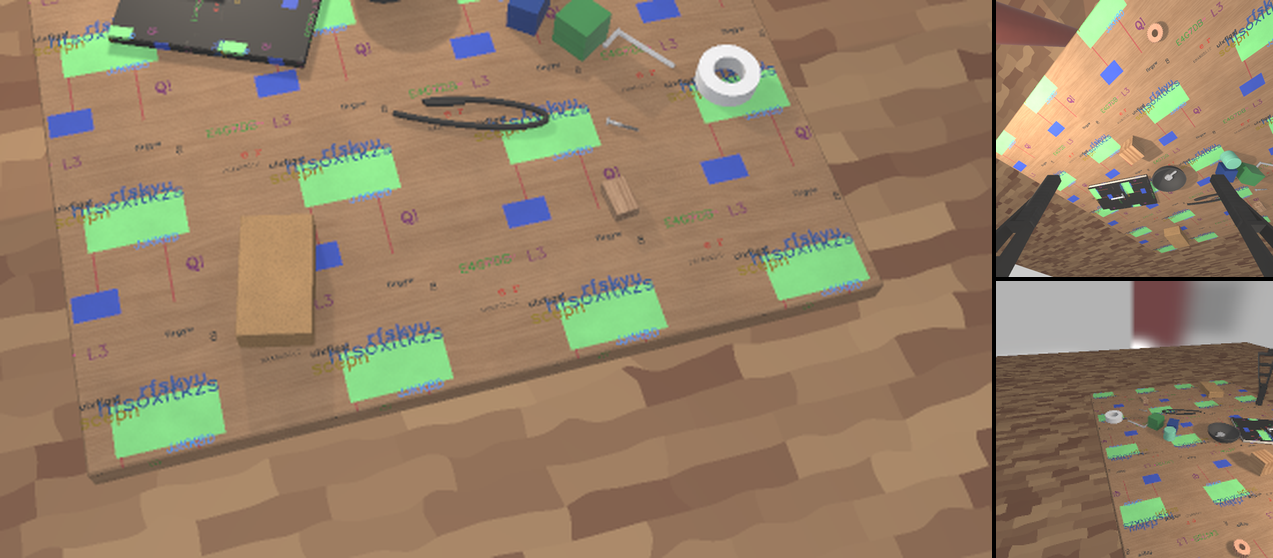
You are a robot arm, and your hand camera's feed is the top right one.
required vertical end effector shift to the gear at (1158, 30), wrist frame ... up by 0.109 meters
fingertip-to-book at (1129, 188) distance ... 0.370 meters
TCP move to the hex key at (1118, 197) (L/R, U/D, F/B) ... left by 0.054 meters, down by 0.333 meters and forward by 0.226 meters
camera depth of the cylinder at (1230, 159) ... 0.345 meters
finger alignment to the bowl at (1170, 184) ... right by 0.109 meters and down by 0.262 meters
